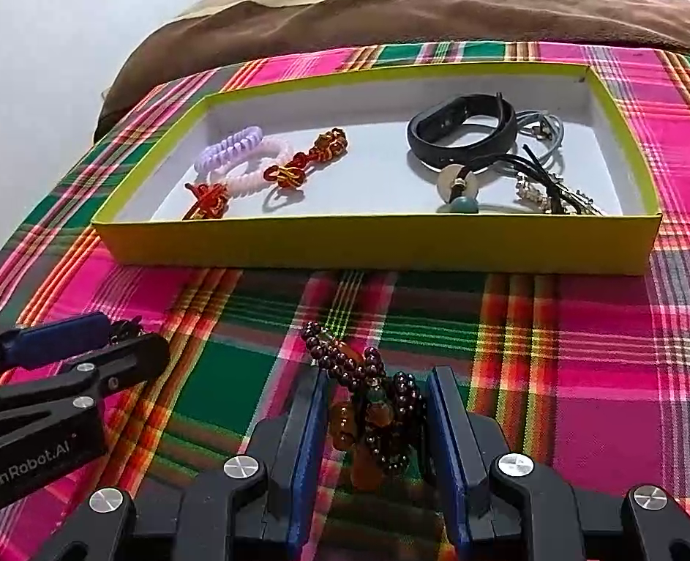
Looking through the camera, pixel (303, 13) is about 71.0 centimetres away.
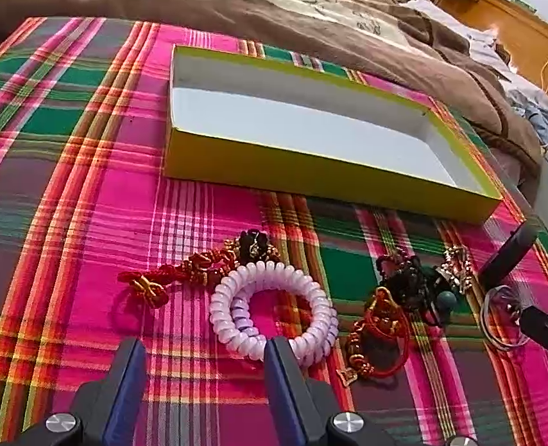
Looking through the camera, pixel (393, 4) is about 139.0 centimetres away.
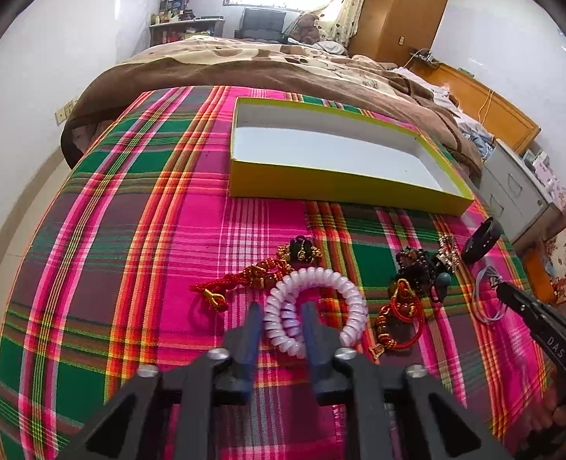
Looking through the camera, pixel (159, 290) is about 12.3 centimetres away.
